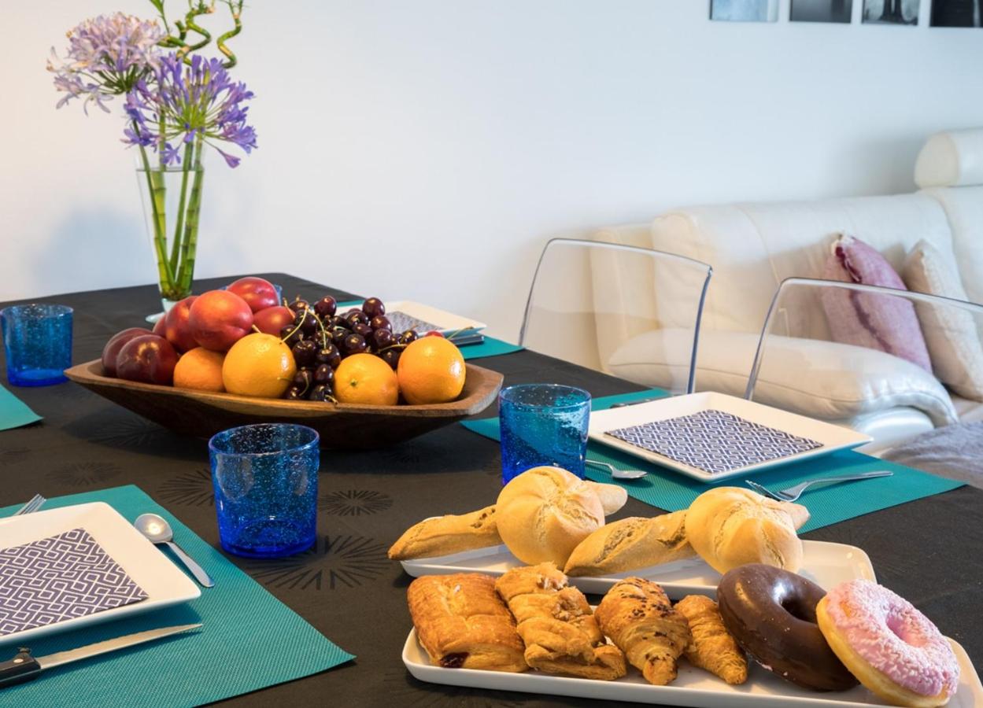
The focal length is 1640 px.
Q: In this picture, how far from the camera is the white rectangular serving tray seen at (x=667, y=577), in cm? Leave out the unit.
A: 131.5
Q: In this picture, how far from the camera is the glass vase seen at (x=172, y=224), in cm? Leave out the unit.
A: 216.6
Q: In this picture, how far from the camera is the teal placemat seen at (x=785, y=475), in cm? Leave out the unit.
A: 158.6
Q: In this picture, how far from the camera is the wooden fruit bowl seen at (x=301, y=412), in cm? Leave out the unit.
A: 158.3
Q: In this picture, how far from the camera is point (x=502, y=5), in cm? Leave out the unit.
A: 308.8
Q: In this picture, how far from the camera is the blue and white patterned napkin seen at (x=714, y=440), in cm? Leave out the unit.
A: 165.9
